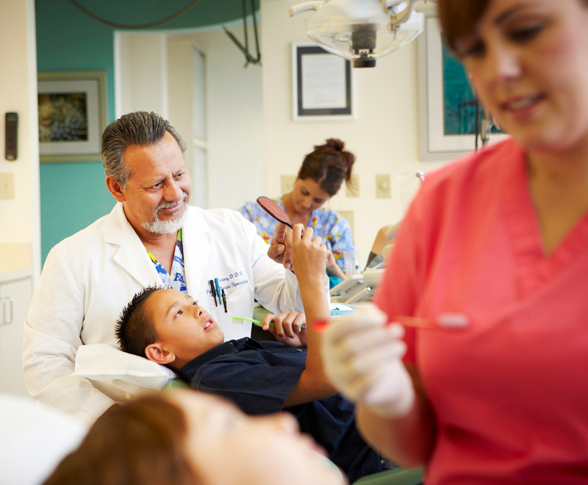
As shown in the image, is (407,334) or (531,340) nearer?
(531,340)

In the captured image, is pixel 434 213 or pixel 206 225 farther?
pixel 206 225

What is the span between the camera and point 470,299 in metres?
0.64

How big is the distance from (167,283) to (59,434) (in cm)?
99

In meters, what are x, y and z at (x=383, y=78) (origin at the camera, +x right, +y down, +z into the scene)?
(0.53, -0.97, 3.35)

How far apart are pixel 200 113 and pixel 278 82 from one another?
1952mm

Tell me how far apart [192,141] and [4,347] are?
8.57 ft

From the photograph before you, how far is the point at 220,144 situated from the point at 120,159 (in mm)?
3895

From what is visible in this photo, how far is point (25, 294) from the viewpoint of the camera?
2.75m

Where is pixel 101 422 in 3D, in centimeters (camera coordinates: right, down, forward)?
(-22, 20, 65)

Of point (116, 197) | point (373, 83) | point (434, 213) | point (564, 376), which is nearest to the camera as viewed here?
point (564, 376)

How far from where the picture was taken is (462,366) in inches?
24.7

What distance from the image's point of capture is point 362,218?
3.40 metres

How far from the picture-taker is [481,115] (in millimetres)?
2938

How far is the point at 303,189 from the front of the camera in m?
2.89

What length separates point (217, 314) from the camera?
5.83 ft

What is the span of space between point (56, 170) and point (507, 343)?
393 centimetres

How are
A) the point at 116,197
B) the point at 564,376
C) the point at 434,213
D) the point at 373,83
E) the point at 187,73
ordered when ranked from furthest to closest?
1. the point at 187,73
2. the point at 373,83
3. the point at 116,197
4. the point at 434,213
5. the point at 564,376

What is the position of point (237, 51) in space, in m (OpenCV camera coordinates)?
(-0.55, -1.86, 5.52)

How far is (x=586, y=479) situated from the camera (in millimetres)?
597

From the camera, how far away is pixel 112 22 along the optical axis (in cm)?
392

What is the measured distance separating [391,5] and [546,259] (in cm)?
89

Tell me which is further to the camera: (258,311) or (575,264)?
(258,311)
